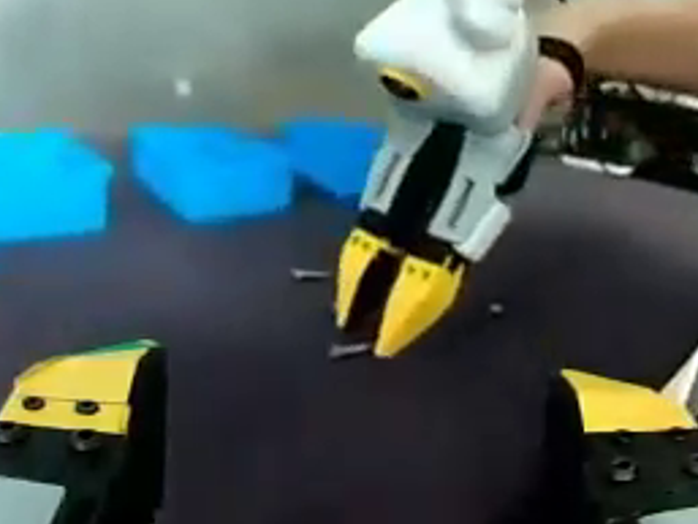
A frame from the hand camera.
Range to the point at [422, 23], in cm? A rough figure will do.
24 cm
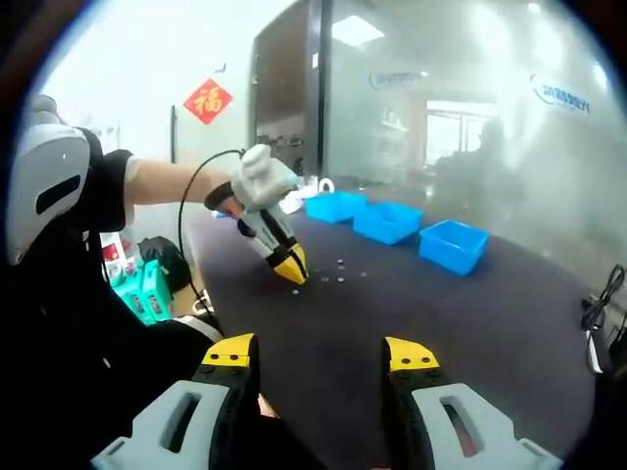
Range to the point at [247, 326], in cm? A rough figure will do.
23 cm
